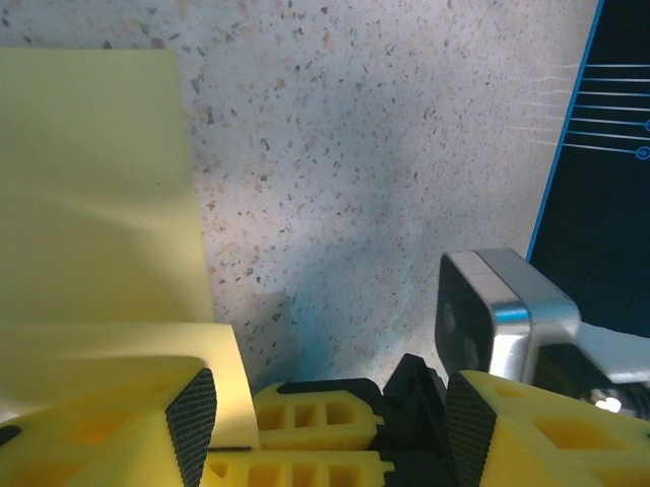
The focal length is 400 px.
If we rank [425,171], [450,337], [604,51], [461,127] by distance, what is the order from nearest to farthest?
[450,337]
[425,171]
[461,127]
[604,51]

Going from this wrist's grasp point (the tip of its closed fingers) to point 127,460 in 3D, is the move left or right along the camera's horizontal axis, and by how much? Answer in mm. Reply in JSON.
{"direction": "left", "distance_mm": 30}

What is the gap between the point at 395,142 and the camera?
7.39 inches

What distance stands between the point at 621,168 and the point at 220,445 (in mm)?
614

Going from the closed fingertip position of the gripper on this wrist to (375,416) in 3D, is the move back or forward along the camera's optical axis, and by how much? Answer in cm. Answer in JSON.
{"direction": "forward", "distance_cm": 4.1}

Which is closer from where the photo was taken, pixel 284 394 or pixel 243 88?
pixel 243 88

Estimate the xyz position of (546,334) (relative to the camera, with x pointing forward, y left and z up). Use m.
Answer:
(0.096, -0.054, -0.022)

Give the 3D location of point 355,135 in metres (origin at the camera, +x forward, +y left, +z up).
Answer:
(0.161, -0.013, 0.044)

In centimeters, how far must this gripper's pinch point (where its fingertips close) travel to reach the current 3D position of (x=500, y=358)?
4.5

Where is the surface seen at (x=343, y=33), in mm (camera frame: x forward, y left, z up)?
(140, -7, 74)

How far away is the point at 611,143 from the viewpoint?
53.1cm

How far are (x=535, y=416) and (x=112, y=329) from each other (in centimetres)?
9.7

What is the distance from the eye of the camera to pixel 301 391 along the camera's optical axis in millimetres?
145

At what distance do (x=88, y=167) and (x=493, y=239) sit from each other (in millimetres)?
360

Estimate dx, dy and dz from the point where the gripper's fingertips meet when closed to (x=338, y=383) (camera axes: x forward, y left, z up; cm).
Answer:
(5.6, -0.4, -1.9)

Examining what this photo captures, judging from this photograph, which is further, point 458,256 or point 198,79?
point 458,256

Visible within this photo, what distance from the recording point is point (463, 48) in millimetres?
218

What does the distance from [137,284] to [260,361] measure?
0.064 meters

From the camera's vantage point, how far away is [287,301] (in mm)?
155

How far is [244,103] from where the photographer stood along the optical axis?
115 mm

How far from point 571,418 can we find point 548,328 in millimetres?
33

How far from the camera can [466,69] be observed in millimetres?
228

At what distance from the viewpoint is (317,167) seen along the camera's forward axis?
14.8 centimetres

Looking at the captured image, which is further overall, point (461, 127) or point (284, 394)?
point (461, 127)

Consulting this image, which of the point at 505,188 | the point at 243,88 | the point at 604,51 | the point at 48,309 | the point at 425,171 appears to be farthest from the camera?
the point at 604,51

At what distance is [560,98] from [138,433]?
52.8 cm

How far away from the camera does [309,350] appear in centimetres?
17.6
